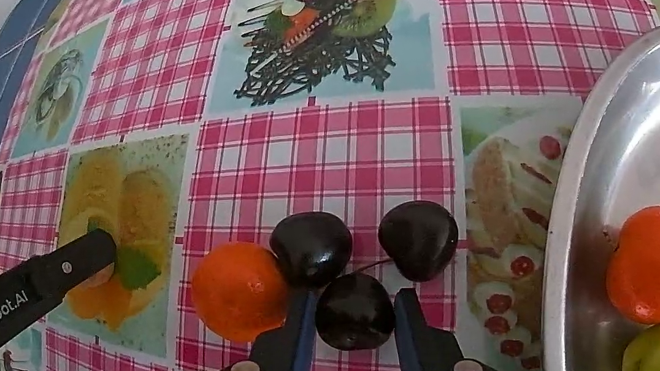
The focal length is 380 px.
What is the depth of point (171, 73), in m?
0.196
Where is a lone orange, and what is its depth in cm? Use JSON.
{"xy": [239, 290], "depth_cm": 12.0}
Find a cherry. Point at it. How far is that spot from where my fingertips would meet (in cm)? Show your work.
Where the fingertips would meet: at (353, 307), depth: about 12.9 cm
Cherry: at (356, 311), depth: about 11.8 cm
Ahead = object depth - fingertip depth = 11.8 - 12.9 = -1.1 cm
Right of the fingertips: about 0.1 cm
Down from the fingertips: about -0.2 cm
Total distance = sqrt(ahead^2 + right^2 + down^2) = sqrt((-1.1)^2 + 0.1^2 + (-0.2)^2) = 1.1 cm
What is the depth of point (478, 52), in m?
0.152
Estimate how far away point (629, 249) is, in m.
0.095
